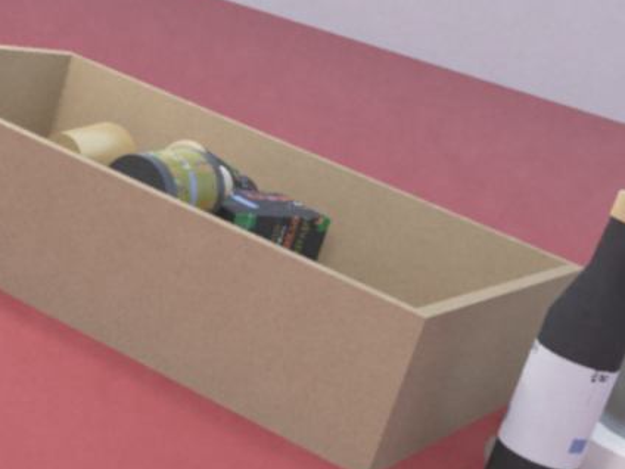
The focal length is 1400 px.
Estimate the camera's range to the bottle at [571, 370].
95cm

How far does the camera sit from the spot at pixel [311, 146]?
220cm

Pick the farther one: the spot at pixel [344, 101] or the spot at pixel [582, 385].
the spot at pixel [344, 101]

